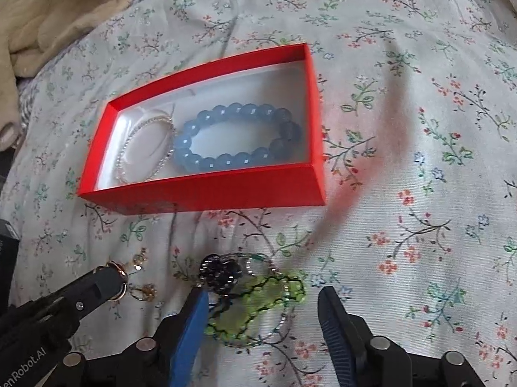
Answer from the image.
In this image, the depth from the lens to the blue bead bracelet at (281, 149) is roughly 140 millimetres.
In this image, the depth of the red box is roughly 139 millimetres.
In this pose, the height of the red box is 58 millimetres.
